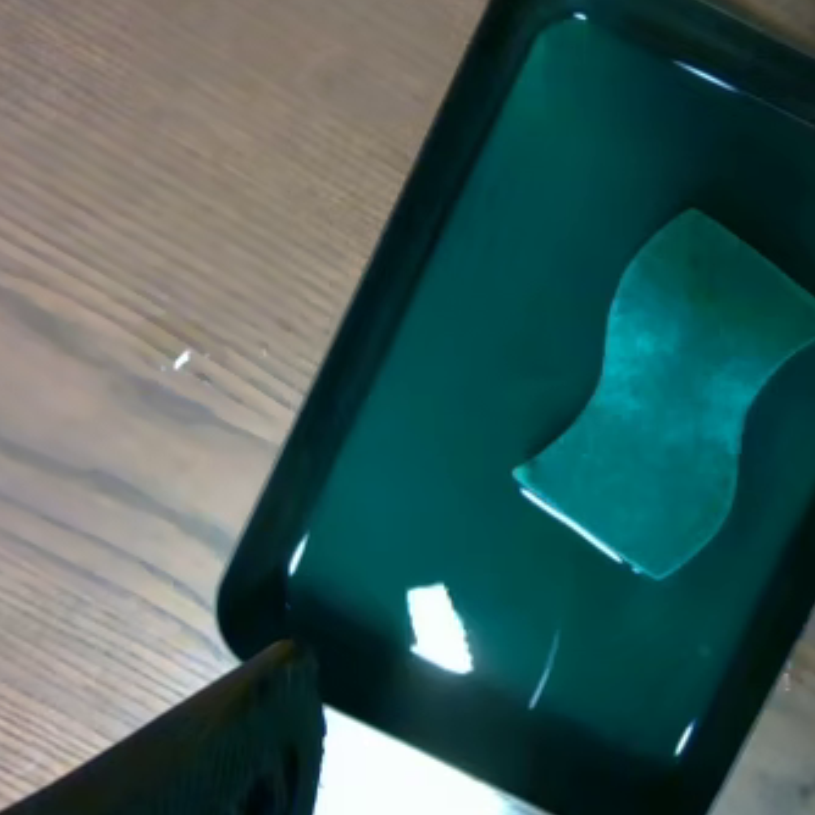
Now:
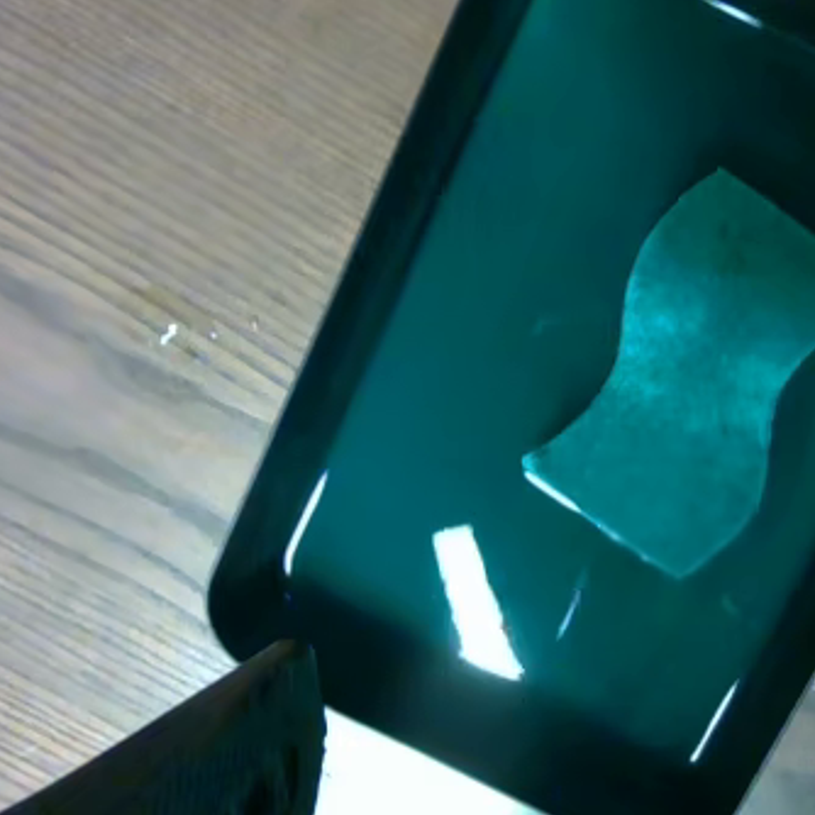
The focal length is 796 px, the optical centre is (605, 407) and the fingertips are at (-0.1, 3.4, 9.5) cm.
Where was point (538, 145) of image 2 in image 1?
[529, 187]
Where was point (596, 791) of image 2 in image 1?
[582, 787]
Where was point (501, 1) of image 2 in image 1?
[498, 62]
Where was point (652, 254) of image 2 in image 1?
[632, 283]
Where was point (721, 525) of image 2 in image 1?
[696, 531]
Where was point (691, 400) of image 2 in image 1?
[668, 414]
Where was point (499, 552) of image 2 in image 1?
[490, 559]
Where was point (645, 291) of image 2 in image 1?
[626, 315]
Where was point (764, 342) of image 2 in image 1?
[733, 362]
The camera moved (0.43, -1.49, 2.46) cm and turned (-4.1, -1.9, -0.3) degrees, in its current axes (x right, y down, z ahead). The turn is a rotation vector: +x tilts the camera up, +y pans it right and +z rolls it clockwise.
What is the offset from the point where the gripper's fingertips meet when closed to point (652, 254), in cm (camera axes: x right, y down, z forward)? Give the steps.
Match in image 1: (632, 283)
Lens distortion: small
With the camera's turn undone = (632, 283) rotated by (4.1, 1.9, 0.3) degrees = (660, 224)
Disparity in y = 224 - 254 = -30 px
Pixels from centre = 224 - 407 = -183 px
Depth = (focal length * move down - pixels from centre * move ahead) / disparity = (796 * (-1.49) - (-183) * 2.46) / (-30) = (-1186.04 - (-450.18)) / (-30) = -735.86 / (-30) = 24.5 cm
Right of the camera = (x - centre x) * depth / focal length = (652 - 605) * 24.5 / 796 = 1.4 cm
Down from the camera = (y - centre y) * depth / focal length = (254 - 407) * 24.5 / 796 = -4.7 cm
From the fingertips = (right, down, depth) - fingertips = (1.4, -4.7, 24.5) - (-0.1, 3.4, 9.5) = (1.5, -8.1, 15.0) cm
Between the fingers? no
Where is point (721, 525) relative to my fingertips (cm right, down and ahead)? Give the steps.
Match in image 1: (696, 531)
Lens distortion: small
With the camera's turn undone = (696, 531) rotated by (4.1, 1.9, 0.3) degrees = (721, 474)
Disparity in y = 474 - 525 = -51 px
Pixels from centre = 474 - 407 = 67 px
Depth = (focal length * move down - pixels from centre * move ahead) / disparity = (796 * (-1.49) - 67 * 2.46) / (-51) = (-1186.04 - 164.82) / (-51) = -1350.86 / (-51) = 26.5 cm
Right of the camera = (x - centre x) * depth / focal length = (721 - 605) * 26.5 / 796 = 3.9 cm
Down from the camera = (y - centre y) * depth / focal length = (525 - 407) * 26.5 / 796 = 3.9 cm
From the fingertips = (right, down, depth) - fingertips = (3.9, 3.9, 26.5) - (-0.1, 3.4, 9.5) = (4.0, 0.5, 17.0) cm
Between the fingers? no
